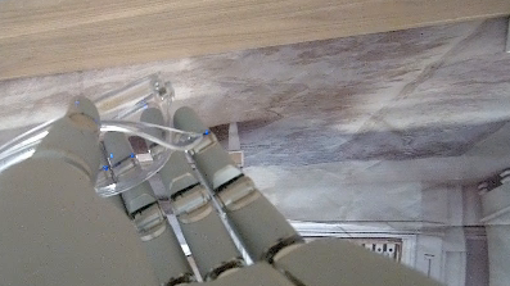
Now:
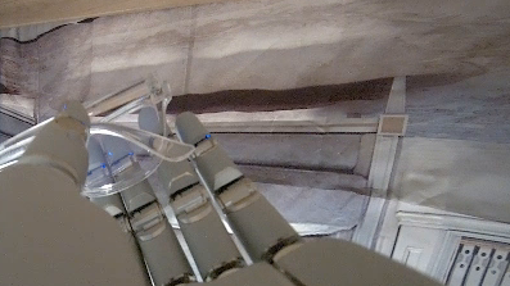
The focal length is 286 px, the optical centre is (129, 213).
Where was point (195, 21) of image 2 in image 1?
[82, 83]
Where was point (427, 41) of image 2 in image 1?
[245, 97]
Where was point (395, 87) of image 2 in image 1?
[231, 131]
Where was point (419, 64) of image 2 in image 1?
[243, 113]
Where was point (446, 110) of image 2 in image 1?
[265, 145]
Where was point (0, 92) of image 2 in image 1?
out of view
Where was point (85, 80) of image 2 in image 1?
out of view
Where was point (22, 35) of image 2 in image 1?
out of view
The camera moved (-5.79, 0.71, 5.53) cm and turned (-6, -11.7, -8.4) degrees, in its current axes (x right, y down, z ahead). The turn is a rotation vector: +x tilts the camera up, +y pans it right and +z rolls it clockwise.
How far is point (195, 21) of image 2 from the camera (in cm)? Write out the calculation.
Same point in image 1: (82, 83)
Lens distortion: small, but non-square pixels can throw off triangulation
Depth by eye ≈ 52.7 cm
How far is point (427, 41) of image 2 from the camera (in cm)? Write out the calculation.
Same point in image 1: (245, 97)
Lens distortion: small, but non-square pixels can throw off triangulation
Depth by eye ≈ 36.6 cm
